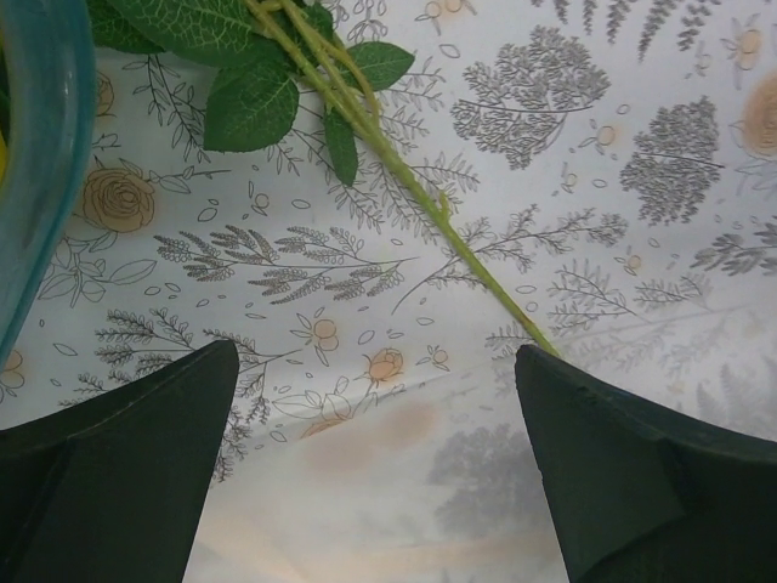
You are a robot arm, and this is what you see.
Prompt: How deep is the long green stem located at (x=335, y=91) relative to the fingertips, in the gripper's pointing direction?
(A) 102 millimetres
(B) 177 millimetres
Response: A

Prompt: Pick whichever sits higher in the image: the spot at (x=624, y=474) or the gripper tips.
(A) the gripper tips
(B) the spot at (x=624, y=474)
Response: A

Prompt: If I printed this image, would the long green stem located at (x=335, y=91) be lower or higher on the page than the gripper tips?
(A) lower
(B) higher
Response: B

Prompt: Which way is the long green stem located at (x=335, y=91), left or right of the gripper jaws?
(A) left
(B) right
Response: A

